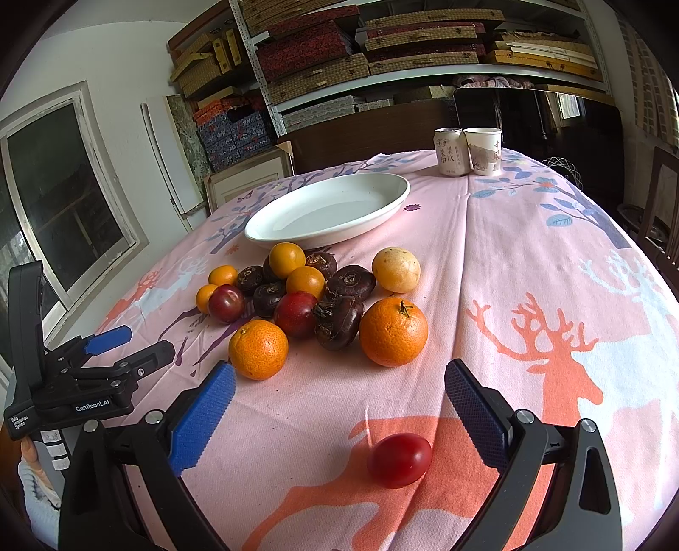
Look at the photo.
farther from viewpoint the red tomato at pixel (399, 460) vs the plate at pixel (326, 210)	the plate
pixel (298, 123) distance from viewpoint	120.3 centimetres
pixel (371, 396) depth value	15.5 centimetres
depth separation pixel (536, 161) to pixel (278, 86)	63.5 centimetres
pixel (271, 70) depth beyond pixel (206, 486)	81.3 centimetres
pixel (298, 123) / pixel (371, 396) distance	144.6 centimetres
